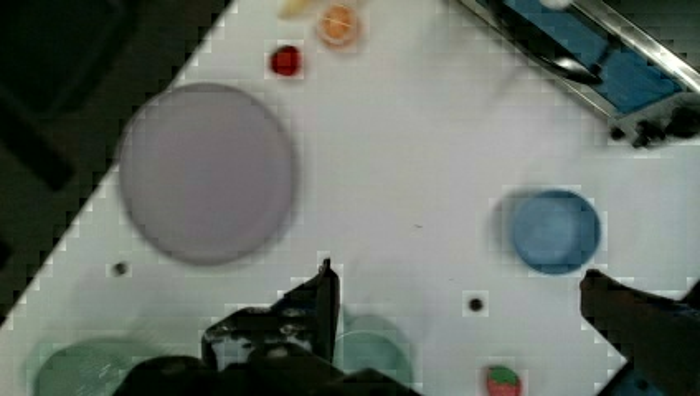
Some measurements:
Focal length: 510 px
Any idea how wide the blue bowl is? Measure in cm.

10.1 cm

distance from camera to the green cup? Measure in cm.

59.1 cm

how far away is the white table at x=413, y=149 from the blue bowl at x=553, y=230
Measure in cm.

19.0 cm

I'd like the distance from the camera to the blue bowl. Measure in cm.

59.9 cm

